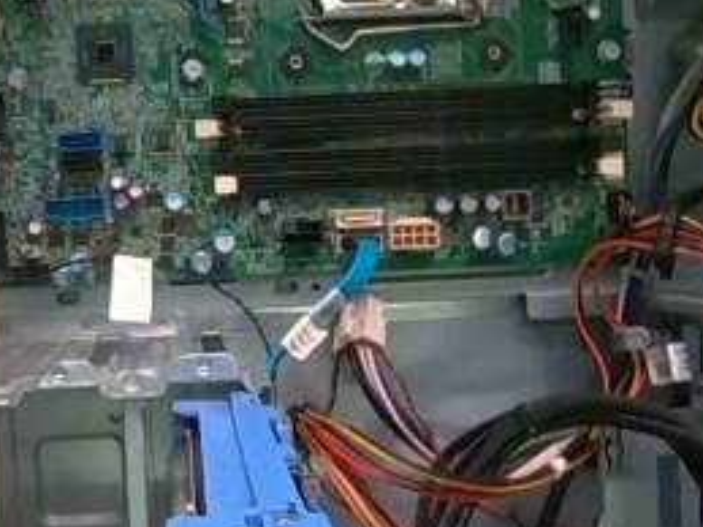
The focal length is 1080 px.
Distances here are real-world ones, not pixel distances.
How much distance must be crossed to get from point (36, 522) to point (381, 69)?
220 mm

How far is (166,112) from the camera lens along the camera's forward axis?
0.395 m

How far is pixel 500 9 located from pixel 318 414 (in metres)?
0.166

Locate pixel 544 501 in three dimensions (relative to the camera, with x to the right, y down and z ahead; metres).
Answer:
(0.073, 0.093, 0.437)

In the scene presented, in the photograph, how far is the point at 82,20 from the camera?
0.389 m

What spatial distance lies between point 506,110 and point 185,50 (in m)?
0.121

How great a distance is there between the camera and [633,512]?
0.387 metres

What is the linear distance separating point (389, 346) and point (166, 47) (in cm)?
14.2

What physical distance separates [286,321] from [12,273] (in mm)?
106

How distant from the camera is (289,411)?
0.404 metres

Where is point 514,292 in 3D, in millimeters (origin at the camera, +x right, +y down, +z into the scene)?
(61, 11, 429)

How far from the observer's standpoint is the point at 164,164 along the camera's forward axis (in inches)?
15.59

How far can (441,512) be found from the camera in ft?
1.229

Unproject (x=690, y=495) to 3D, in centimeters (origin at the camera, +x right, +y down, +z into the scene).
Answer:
(11.4, 7.9, 38.9)

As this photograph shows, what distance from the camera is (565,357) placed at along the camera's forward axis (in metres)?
0.435

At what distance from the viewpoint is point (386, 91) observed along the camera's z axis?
1.327 ft

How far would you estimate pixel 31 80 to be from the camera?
1.269 feet

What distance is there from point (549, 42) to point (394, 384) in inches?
5.58
